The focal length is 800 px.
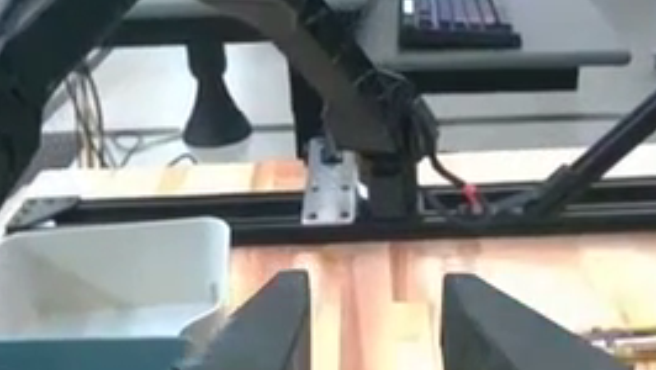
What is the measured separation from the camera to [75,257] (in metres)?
0.663

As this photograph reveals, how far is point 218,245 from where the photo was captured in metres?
0.641

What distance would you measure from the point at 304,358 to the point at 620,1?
167.55 inches

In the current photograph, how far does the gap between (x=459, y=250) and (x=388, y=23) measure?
47.5 centimetres

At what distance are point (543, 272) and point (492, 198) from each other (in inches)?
4.19

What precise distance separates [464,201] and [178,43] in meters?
0.493

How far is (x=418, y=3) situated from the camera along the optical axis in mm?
1135

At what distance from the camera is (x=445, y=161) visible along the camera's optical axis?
87.4 cm

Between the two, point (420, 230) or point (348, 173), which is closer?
point (420, 230)

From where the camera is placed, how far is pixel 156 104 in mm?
3404

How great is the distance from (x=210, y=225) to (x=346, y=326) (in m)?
0.137

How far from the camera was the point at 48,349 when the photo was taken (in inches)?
20.76

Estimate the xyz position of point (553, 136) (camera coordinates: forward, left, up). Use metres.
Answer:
(2.672, -0.746, 0.161)

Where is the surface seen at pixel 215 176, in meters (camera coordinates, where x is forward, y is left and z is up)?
(0.891, 0.126, 0.010)

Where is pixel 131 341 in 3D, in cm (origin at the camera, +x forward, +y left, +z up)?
(52.2, 12.9, -10.2)

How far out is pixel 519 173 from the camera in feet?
2.732

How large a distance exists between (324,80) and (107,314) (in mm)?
276

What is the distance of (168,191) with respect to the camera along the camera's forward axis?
2.844 ft

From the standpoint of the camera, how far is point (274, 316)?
89 mm
